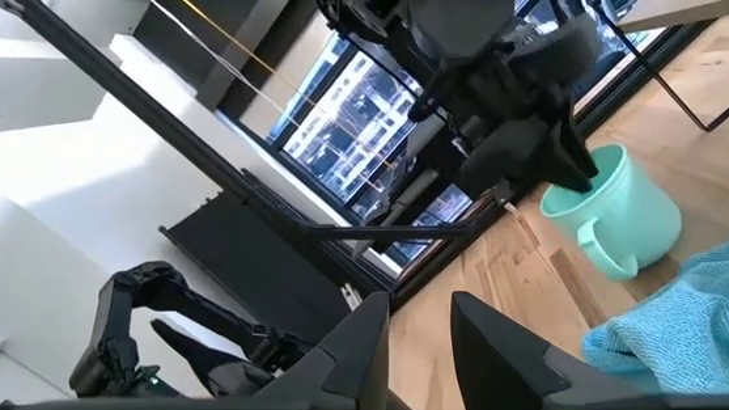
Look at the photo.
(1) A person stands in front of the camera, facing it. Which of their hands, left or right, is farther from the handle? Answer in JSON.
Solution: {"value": "right"}
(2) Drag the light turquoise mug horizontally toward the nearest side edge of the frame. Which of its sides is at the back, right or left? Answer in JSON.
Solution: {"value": "left"}
